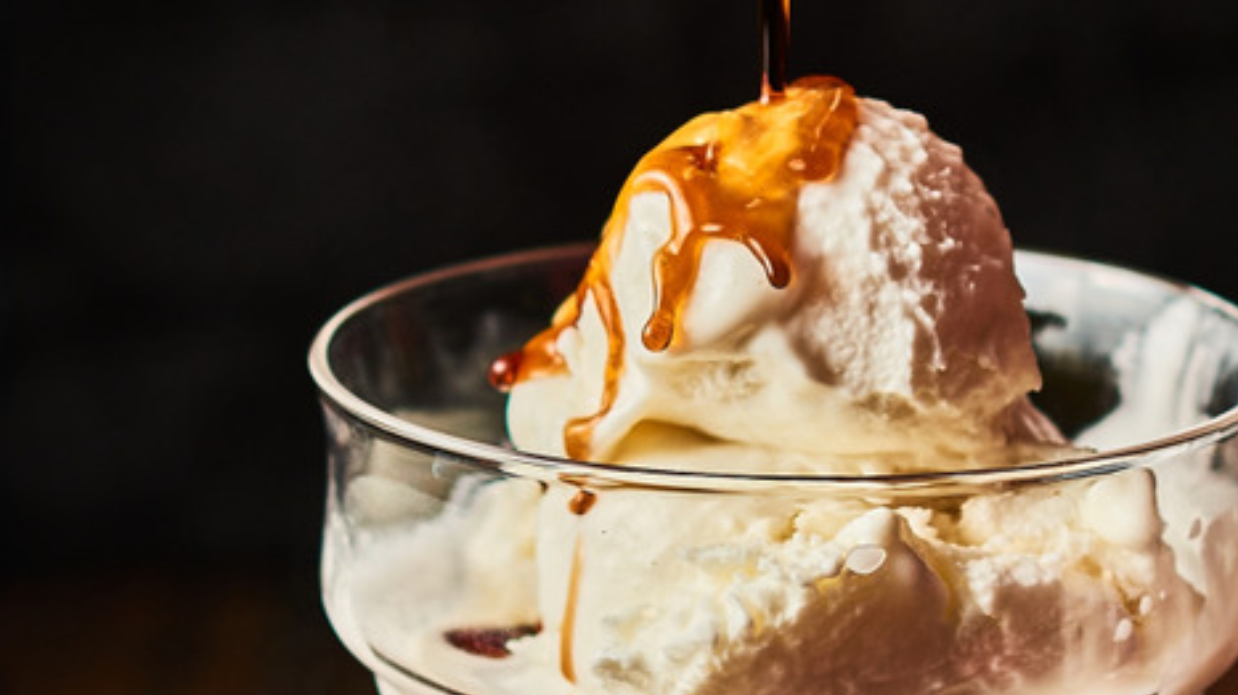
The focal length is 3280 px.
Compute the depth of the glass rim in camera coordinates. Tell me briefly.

29.5 cm.

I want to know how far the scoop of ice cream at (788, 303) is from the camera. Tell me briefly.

It's roughly 33.3 cm from the lens.

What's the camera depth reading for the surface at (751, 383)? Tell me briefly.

Roughly 33.6 cm from the viewpoint.

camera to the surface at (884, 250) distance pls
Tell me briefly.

It's roughly 33.7 cm from the lens.

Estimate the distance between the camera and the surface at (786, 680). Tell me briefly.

Its depth is about 31.1 cm.

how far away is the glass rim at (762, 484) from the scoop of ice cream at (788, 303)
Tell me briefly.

Roughly 4.2 cm.

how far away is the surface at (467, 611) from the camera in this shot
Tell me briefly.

The surface at (467, 611) sits about 33.6 cm away.

